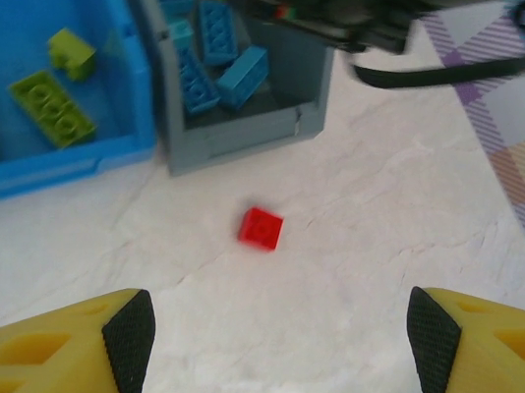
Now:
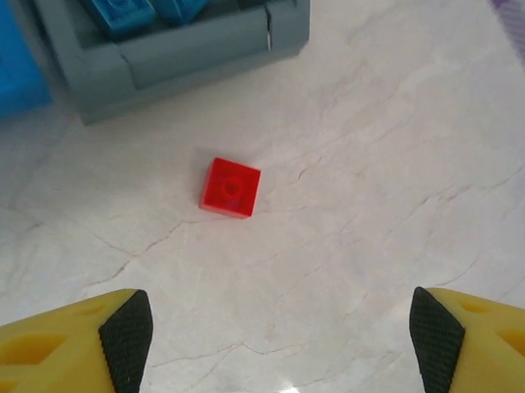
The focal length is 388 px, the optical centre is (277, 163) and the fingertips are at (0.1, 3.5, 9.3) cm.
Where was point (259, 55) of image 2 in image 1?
[288, 138]
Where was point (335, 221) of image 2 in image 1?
[332, 260]
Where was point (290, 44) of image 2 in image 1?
[310, 132]
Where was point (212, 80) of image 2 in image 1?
[256, 153]
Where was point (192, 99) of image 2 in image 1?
[238, 163]
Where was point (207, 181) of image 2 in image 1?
[245, 223]
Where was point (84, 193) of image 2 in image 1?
[160, 224]
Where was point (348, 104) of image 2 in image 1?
[347, 174]
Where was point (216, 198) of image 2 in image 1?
[251, 236]
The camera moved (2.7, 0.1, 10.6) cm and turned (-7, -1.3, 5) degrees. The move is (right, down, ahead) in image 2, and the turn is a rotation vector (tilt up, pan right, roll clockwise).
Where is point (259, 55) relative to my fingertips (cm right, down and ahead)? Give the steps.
In image 1: (288, 138)
Lens distortion: small
With the camera's turn undone = (288, 138) rotated by (7, 1.3, -5) degrees = (293, 89)
Disparity in x = 293 − 259 = 34 px
Pixels from centre = 293 − 277 = 16 px
Depth = (focal length × move right − pixels from centre × move ahead) ÷ disparity = (388 × 2.7 − 16 × 10.6) ÷ 34 = (1047.6 − 169.6) ÷ 34 = 878 ÷ 34 = 25.8 cm
Right of the camera = (x − centre x) × depth ÷ focal length = (259 − 277) × 25.8 ÷ 388 = -1.2 cm
Down from the camera = (y − centre y) × depth ÷ focal length = (55 − 163) × 25.8 ÷ 388 = -7.2 cm
From the fingertips = (right, down, depth) − fingertips = (-1.2, -7.2, 25.8) − (0.1, 3.5, 9.3) = (-1.3, -10.7, 16.5) cm
Between the fingers? no
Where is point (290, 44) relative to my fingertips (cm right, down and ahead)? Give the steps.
In image 1: (310, 132)
Lens distortion: small
With the camera's turn undone = (310, 132) rotated by (7, 1.3, -5) degrees = (315, 80)
Disparity in y = 80 − 44 = 36 px
Pixels from centre = 80 − 163 = -83 px
Depth = (focal length × move down − pixels from centre × move ahead) ÷ disparity = (388 × 0.1 − (-83) × 10.6) ÷ 36 = (38.8 − (-879.8)) ÷ 36 = 918.6 ÷ 36 = 25.5 cm
Right of the camera = (x − centre x) × depth ÷ focal length = (290 − 277) × 25.5 ÷ 388 = 0.9 cm
Down from the camera = (y − centre y) × depth ÷ focal length = (44 − 163) × 25.5 ÷ 388 = -7.8 cm
From the fingertips = (right, down, depth) − fingertips = (0.9, -7.8, 25.5) − (0.1, 3.5, 9.3) = (0.8, -11.3, 16.2) cm
Between the fingers? no
